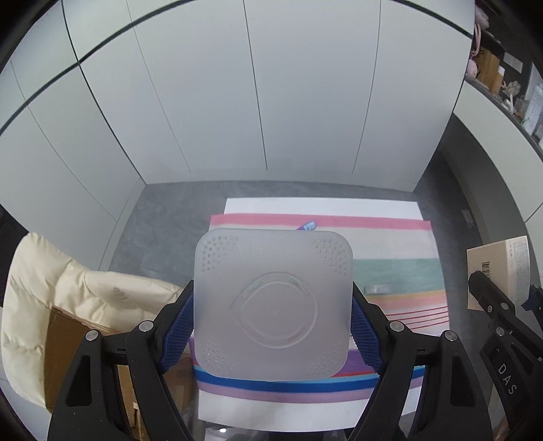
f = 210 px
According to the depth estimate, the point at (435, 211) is 99.1 cm from the camera.
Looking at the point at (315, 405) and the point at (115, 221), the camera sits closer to the point at (315, 405).
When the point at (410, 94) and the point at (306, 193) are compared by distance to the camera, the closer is the point at (410, 94).
